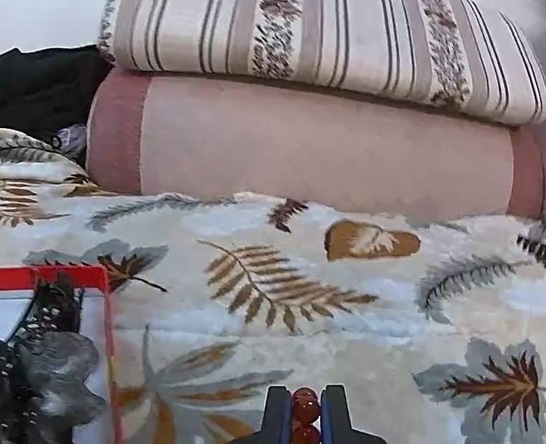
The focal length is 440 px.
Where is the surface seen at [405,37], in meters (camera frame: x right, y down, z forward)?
(0.205, -0.303, 0.649)

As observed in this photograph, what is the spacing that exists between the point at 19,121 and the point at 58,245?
38.1 cm

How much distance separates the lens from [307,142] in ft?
2.20

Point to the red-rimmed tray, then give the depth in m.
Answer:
[105,383], 0.262 m

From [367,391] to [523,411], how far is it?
0.13m

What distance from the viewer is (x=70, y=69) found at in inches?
29.10

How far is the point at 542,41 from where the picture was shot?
904 millimetres

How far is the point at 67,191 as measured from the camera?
592mm

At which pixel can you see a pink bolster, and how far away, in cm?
(303,149), 67.3 cm

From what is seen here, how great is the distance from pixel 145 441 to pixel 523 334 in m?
0.36

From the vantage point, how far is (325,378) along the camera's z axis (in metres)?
0.31

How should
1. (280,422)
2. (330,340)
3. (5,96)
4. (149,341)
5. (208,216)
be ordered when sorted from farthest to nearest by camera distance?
(5,96) > (208,216) > (330,340) > (149,341) > (280,422)

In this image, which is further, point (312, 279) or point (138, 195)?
point (138, 195)

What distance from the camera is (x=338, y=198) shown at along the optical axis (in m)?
0.69

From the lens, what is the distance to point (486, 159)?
2.307 feet

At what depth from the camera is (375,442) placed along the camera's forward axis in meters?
0.09

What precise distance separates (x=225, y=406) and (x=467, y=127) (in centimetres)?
63.0

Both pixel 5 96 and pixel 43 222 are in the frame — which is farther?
pixel 5 96

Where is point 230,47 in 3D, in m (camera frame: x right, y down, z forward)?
(-0.063, -0.249, 0.596)
